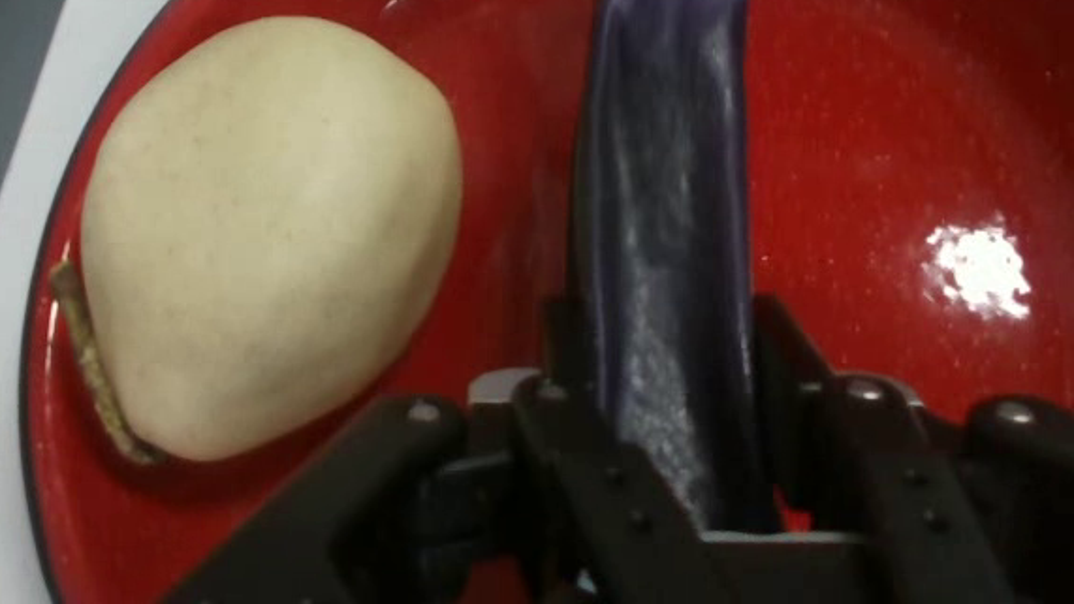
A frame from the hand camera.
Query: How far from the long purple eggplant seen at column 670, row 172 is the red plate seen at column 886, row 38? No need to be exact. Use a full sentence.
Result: The 3D distance between the red plate and the long purple eggplant comes to 11 cm.
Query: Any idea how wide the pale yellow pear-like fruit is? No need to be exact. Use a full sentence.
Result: Width-wise, the pale yellow pear-like fruit comes in at 8 cm.
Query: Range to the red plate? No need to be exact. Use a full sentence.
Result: The estimated depth of the red plate from the camera is 26 cm.
